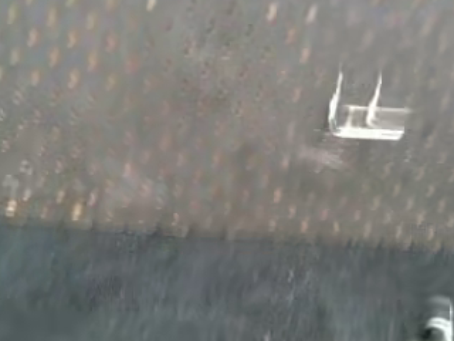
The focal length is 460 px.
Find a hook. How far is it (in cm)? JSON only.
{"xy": [365, 117], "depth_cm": 32.4}
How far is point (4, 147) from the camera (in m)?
0.340
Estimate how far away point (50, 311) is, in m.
0.293
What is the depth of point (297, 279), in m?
0.333
